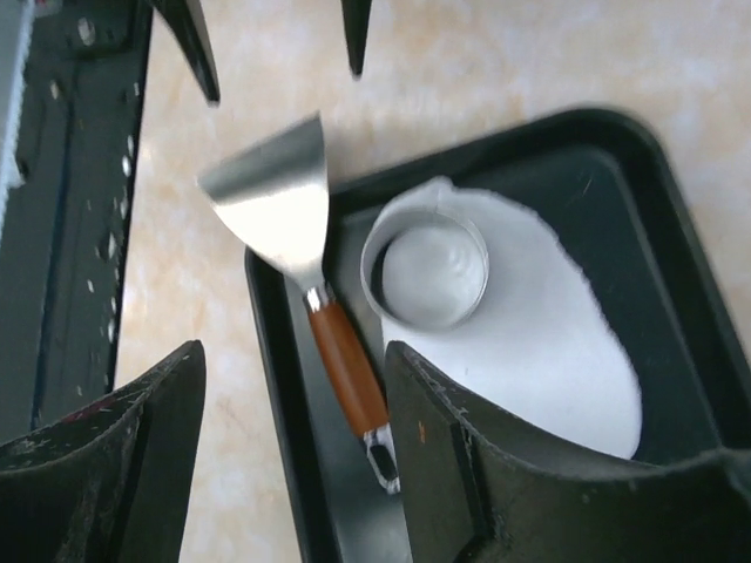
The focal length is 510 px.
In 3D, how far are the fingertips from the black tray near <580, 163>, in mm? ~236 millimetres
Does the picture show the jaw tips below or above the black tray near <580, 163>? below
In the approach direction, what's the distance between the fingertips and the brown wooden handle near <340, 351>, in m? ~0.081 metres
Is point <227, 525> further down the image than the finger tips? yes
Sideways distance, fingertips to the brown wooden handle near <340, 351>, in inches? right: 0.9 inches
